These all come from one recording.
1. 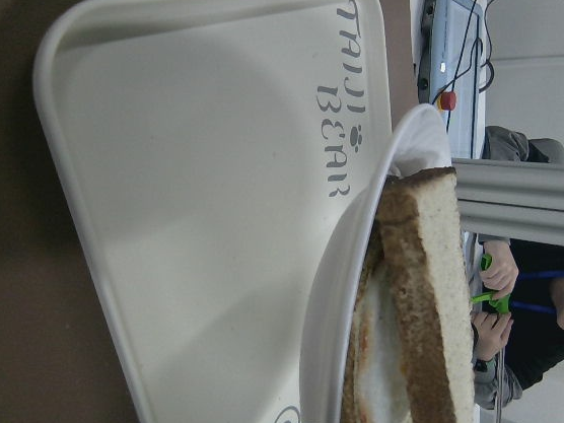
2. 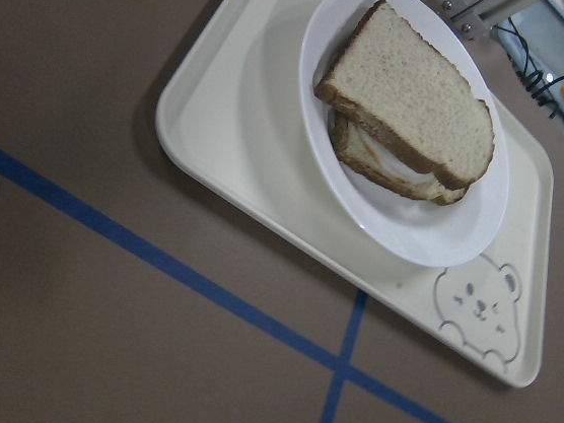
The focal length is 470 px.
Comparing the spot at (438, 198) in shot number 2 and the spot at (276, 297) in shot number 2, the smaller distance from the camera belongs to the spot at (276, 297) in shot number 2.
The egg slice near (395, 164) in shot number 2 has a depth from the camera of 0.342 m.
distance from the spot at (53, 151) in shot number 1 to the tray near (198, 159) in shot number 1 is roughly 0.074 m
